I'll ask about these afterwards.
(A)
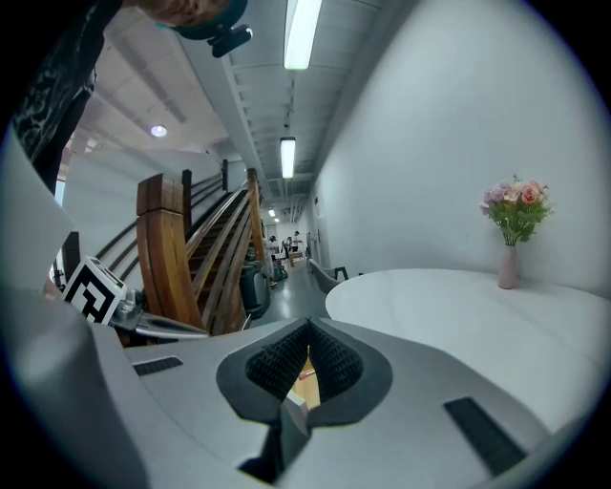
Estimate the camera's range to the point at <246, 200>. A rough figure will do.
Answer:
It's 6 feet away.
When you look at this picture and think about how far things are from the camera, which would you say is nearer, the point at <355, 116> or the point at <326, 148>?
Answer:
The point at <355, 116> is the nearer one.
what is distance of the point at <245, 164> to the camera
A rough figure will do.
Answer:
I'd estimate 7 feet.
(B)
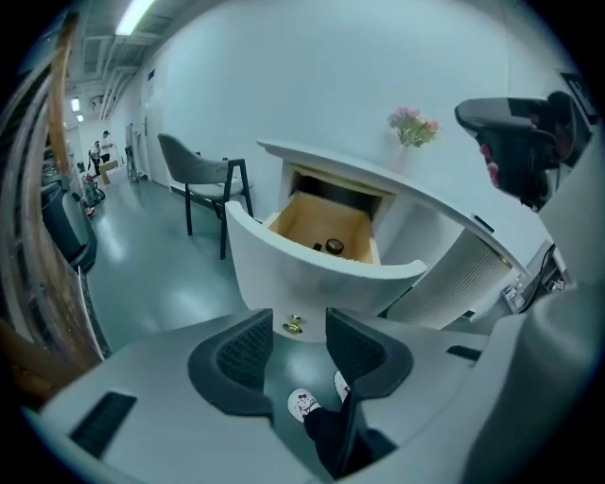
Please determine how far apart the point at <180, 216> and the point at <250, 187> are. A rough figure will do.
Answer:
3 feet
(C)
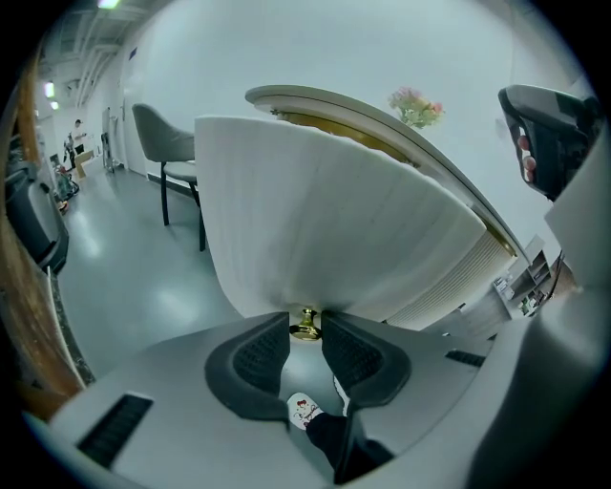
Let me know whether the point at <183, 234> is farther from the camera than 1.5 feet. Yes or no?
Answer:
Yes
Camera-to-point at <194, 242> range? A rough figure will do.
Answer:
I'd estimate 3 feet.
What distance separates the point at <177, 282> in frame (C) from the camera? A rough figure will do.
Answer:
Looks like 2 feet.
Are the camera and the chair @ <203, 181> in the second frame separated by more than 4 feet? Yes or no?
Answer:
No
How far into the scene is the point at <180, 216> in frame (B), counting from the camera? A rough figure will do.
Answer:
It's about 4 feet away.
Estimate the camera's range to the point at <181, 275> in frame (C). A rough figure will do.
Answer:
It's about 2 feet away.
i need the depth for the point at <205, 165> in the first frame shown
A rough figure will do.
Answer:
Roughly 10 feet from the viewpoint.
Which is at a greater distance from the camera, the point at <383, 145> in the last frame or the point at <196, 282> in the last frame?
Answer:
Farther: the point at <196, 282> in the last frame
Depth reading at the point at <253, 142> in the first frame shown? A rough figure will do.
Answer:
The camera is 6 feet from the point at <253, 142> in the first frame shown.
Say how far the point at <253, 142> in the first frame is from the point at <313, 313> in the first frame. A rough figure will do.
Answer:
~9 feet
